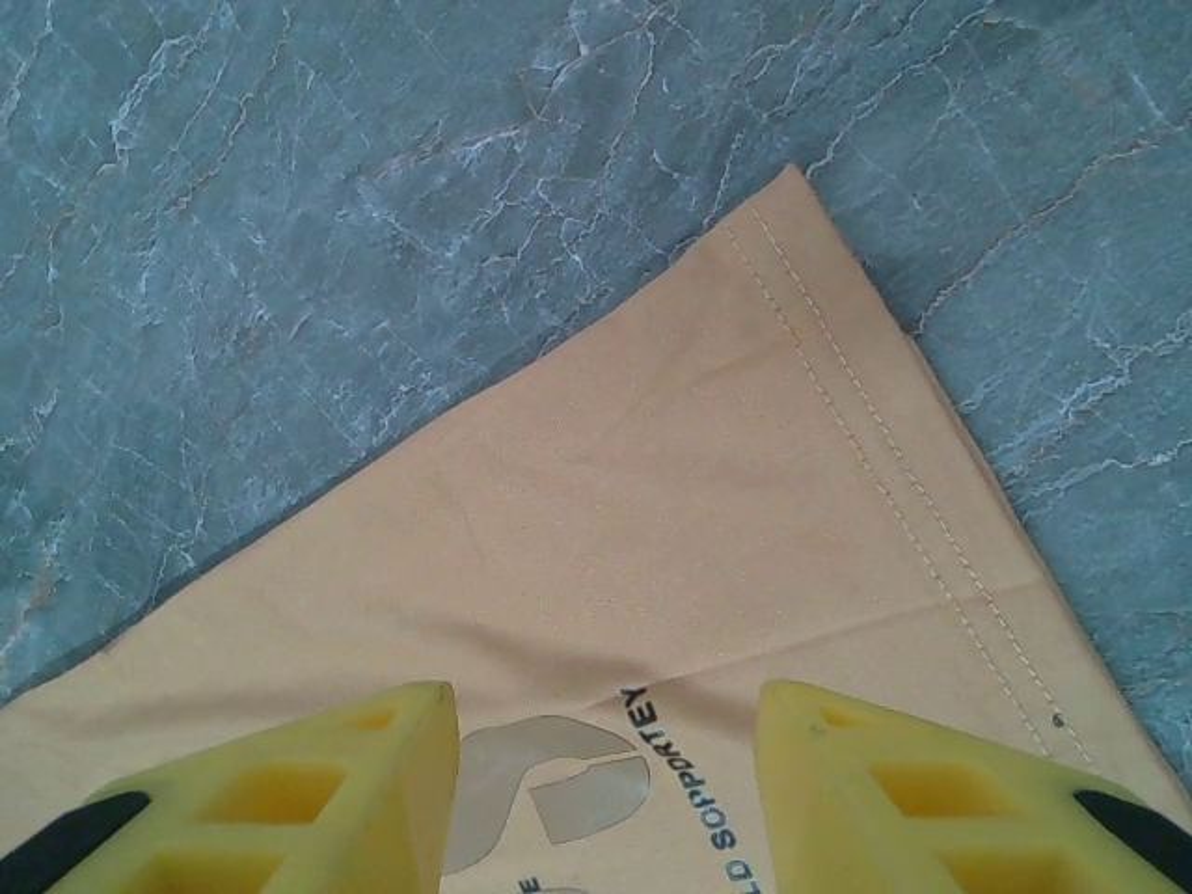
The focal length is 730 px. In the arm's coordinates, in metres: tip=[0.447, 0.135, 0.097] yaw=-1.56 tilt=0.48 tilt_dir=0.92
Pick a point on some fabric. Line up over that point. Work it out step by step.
Fabric: at (734, 492)
Spot straight below the gripper: (734, 545)
Error right in the image ≈ 0.000 m
Error up in the image ≈ 0.012 m
Image right, in the arm's axes = (cos(yaw), sin(yaw)) = (cos(-1.56), sin(-1.56)) = (0.011, -1.000)
Image up, in the arm's axes = (-sin(yaw), cos(yaw)) = (1.000, 0.011)
Move = error right * image right + error up * image up = 0.000 * (0.011, -1.000) + 0.012 * (1.000, 0.011) = (0.012, 0.000) m
New position = tip + move = (0.447, 0.135) + (0.012, 0.000) = (0.459, 0.135) m
Length of the move = sqrt(0.012^2 + 0.000^2) = 0.012 m
Lined up before moving (within 0.02 m)? 0.012 < 0.02, so yes
